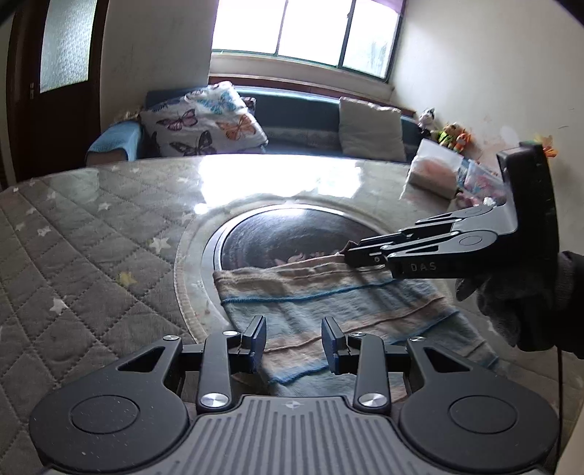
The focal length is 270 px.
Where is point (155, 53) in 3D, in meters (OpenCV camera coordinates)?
(-0.899, -1.307, 1.217)

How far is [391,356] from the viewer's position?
0.307 ft

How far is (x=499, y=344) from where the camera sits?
23.0 centimetres

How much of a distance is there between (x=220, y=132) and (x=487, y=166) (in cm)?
204.3

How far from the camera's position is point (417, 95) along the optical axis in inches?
88.57

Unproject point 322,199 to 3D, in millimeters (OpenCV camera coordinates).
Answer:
(44, -89, 420)

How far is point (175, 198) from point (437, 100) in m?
2.700

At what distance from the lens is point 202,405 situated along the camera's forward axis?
5.8 cm

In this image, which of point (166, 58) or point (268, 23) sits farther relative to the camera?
point (268, 23)

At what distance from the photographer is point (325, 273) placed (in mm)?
237

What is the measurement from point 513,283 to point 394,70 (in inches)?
128.89

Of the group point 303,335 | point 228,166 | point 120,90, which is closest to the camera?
point 303,335

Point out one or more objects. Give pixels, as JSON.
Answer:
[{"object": "striped towel", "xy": [329, 311]}]

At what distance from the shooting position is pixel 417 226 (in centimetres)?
24.4

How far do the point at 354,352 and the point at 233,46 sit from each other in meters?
2.708

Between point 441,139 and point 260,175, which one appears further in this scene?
point 441,139

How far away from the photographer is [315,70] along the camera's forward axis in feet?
7.163

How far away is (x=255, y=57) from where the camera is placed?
1.931 m
